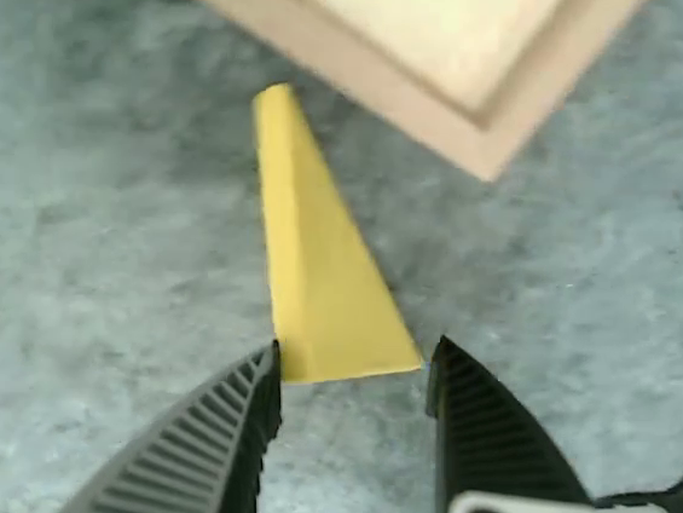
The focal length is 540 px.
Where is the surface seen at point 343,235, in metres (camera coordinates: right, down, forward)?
(0.001, -0.005, 0.142)

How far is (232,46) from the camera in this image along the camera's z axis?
122mm

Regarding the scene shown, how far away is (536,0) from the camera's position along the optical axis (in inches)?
4.75

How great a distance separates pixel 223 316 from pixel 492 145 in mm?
88

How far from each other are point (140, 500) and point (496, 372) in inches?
5.11

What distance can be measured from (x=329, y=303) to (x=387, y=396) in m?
0.060

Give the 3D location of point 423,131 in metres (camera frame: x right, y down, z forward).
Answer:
(0.020, -0.030, 0.133)

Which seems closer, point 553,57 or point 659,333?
point 553,57

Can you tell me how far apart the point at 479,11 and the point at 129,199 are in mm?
93

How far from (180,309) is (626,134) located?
128mm

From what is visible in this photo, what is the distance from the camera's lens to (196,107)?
5.02 inches

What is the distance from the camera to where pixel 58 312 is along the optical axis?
154mm

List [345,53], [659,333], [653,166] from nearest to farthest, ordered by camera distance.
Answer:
[345,53]
[653,166]
[659,333]

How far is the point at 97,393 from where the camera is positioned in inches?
6.70

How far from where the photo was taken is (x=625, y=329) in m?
0.175

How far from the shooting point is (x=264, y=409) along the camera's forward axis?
0.110m

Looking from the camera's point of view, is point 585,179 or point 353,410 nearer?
point 585,179

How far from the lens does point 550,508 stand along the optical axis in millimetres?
72

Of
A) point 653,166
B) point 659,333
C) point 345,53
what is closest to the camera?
point 345,53

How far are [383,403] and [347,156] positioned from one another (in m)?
0.088

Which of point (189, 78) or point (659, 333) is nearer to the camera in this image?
point (189, 78)

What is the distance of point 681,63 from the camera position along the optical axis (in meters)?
0.132

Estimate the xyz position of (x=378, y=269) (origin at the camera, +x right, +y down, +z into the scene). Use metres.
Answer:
(0.011, 0.004, 0.155)
